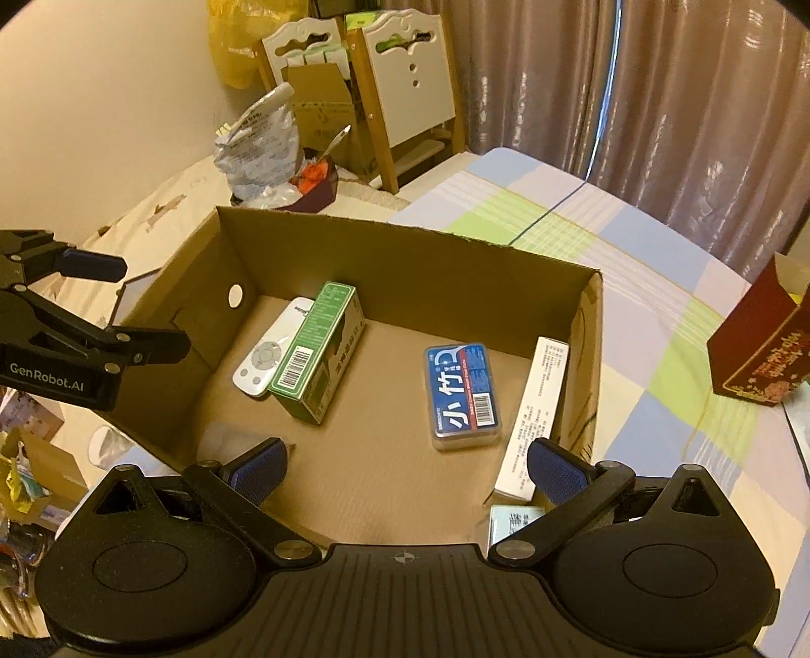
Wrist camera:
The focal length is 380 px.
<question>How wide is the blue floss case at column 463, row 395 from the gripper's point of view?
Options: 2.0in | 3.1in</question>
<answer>2.0in</answer>
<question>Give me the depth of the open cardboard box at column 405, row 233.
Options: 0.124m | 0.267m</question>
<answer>0.267m</answer>
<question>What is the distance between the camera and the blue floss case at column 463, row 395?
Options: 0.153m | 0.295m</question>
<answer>0.295m</answer>
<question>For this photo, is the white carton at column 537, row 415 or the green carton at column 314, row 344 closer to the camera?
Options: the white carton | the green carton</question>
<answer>the white carton</answer>
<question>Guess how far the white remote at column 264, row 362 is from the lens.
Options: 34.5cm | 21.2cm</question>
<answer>34.5cm</answer>
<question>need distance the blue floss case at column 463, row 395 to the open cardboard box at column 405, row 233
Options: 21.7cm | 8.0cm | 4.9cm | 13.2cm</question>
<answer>13.2cm</answer>
